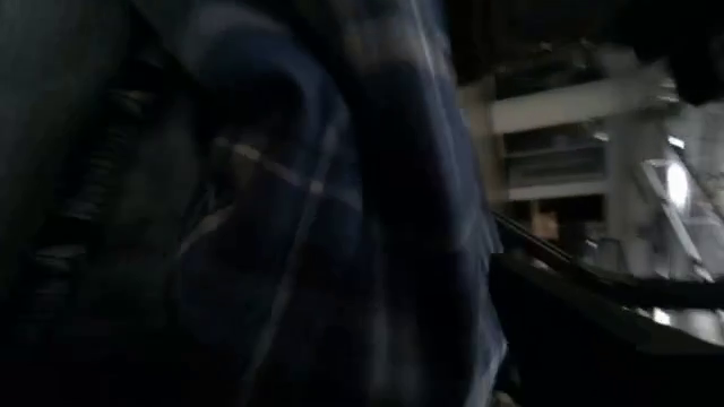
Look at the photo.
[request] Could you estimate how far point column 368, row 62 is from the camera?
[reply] 4.1 inches
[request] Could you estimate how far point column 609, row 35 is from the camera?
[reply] 6.6 inches
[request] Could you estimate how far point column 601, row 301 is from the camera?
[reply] 2.9 inches
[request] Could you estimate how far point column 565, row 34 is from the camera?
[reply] 6.8 inches
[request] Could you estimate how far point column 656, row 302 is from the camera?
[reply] 18.0 inches
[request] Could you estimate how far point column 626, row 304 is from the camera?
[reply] 18.5 inches
